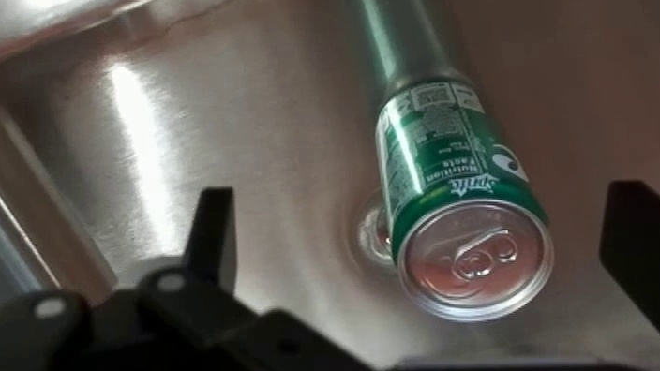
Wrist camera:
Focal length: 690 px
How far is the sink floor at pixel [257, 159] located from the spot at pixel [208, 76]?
4.7 centimetres
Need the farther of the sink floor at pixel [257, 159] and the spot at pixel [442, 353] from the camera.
the spot at pixel [442, 353]
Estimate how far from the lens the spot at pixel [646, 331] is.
37.7 centimetres
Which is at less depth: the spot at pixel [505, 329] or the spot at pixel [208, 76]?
the spot at pixel [208, 76]
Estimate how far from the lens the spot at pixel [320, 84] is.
31.0 centimetres
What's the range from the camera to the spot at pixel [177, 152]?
32.5 centimetres
